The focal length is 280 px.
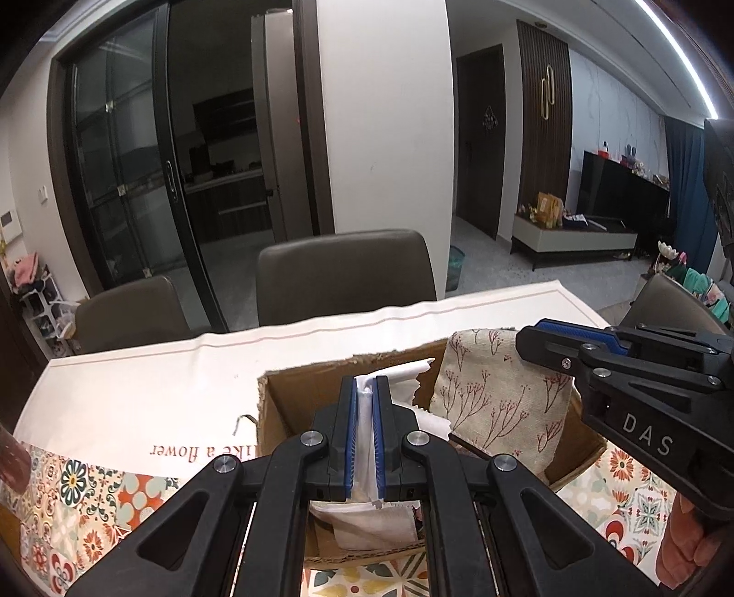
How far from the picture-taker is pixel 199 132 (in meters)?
2.41

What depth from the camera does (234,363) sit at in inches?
17.11

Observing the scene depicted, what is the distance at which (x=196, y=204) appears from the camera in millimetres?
2706

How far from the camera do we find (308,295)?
1.848 feet

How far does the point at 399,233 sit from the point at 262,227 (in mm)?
2861

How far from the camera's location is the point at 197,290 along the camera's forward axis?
1.37m

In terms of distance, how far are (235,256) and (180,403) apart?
8.561 feet

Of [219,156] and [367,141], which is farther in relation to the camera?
[219,156]

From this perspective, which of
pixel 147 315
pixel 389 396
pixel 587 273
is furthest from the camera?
pixel 587 273

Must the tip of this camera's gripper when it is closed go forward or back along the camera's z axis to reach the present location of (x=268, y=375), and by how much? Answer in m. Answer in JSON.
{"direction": "forward", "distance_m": 0.079}

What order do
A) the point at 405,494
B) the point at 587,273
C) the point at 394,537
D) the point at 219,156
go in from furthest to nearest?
the point at 219,156 → the point at 587,273 → the point at 394,537 → the point at 405,494

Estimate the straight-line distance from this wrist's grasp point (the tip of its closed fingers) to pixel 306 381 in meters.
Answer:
0.10

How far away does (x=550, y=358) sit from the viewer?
0.11 m

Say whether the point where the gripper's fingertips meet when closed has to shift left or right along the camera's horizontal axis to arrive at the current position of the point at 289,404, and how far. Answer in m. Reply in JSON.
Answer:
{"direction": "left", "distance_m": 0.064}

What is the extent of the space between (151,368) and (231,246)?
280.8cm

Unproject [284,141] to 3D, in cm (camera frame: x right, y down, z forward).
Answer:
(-38.5, -82.8, 114.7)

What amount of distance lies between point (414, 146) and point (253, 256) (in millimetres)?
1989

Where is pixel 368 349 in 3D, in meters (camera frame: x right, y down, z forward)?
(0.007, 0.060, 0.449)

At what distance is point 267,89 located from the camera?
98.8cm

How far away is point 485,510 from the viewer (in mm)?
60

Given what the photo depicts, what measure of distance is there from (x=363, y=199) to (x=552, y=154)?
205.6cm

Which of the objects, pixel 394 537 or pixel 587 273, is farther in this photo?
pixel 587 273

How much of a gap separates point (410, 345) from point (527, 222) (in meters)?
2.19

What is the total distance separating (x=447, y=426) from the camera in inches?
5.09

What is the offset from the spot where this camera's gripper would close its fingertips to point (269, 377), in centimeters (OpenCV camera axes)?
(-7.4, 1.7, 8.1)

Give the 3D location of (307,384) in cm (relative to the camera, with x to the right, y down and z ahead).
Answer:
(-4.6, 5.8, 22.2)
